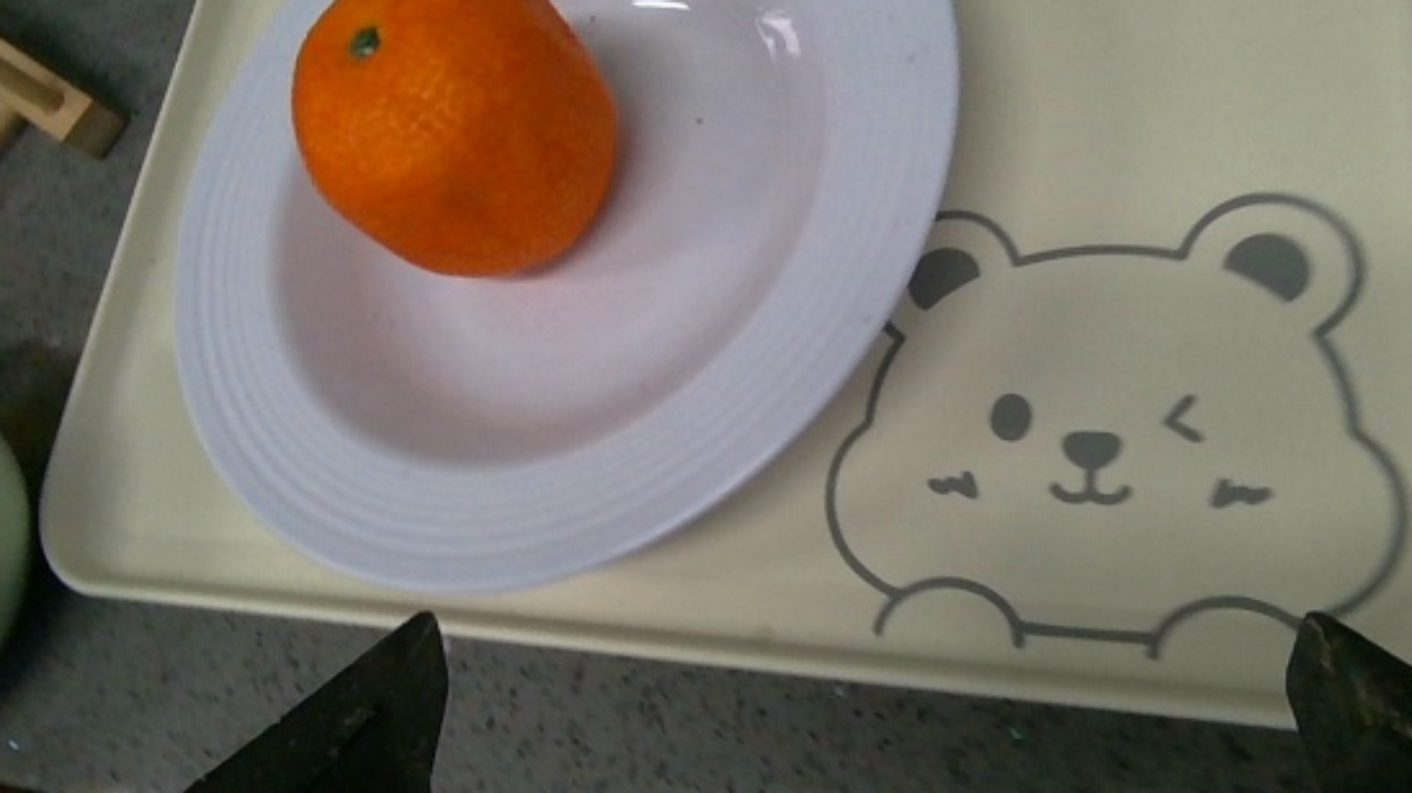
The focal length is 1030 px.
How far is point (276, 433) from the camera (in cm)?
26.3
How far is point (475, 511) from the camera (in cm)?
23.4
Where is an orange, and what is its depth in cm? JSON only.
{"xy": [454, 114], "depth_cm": 22.2}
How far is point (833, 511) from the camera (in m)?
0.233
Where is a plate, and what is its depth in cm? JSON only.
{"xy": [441, 436], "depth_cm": 25.9}
